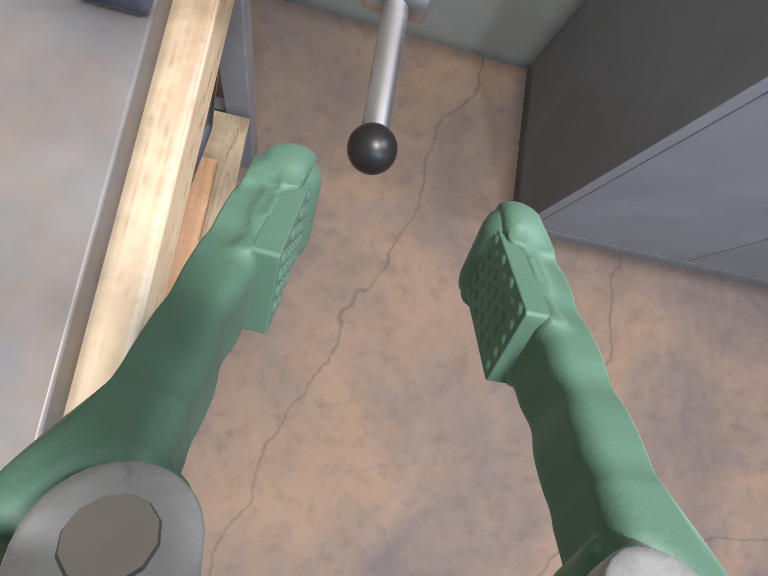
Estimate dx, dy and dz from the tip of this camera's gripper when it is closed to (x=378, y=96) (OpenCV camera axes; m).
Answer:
(-0.005, -0.064, 0.082)

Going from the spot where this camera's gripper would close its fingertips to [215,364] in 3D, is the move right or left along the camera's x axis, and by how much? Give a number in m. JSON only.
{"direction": "left", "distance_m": 0.030}

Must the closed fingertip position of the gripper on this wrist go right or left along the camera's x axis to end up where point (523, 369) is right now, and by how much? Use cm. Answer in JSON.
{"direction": "right", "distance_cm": 2.6}

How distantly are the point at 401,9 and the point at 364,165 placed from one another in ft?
0.24

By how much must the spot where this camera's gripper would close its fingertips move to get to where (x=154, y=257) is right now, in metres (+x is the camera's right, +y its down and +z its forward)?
(-0.106, 0.002, 0.099)

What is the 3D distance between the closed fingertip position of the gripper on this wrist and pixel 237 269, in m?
0.05

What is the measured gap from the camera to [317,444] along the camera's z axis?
1.10 m

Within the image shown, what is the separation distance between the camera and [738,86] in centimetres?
65.3

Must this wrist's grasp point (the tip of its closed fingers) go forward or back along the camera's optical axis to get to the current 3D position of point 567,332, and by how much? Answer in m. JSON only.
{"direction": "back", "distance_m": 0.032}

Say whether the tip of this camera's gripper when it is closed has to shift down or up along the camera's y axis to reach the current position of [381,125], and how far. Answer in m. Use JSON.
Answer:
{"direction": "up", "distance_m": 0.050}

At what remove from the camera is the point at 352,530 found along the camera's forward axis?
1088 mm

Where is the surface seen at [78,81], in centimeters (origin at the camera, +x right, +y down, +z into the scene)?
(-12.9, -8.7, 21.8)

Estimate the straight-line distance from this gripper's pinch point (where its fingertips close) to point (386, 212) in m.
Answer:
1.09

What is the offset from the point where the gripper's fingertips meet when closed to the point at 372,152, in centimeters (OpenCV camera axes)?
(-0.7, -3.8, 7.3)

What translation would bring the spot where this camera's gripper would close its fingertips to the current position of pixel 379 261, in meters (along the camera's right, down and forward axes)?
(-0.013, -0.045, 1.060)

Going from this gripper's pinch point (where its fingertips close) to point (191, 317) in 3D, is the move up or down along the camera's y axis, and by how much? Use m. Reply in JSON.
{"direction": "down", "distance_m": 0.020}

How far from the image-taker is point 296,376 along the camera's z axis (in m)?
1.11

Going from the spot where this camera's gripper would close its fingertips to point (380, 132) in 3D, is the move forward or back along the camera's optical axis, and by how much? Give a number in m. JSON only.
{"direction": "forward", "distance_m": 0.074}
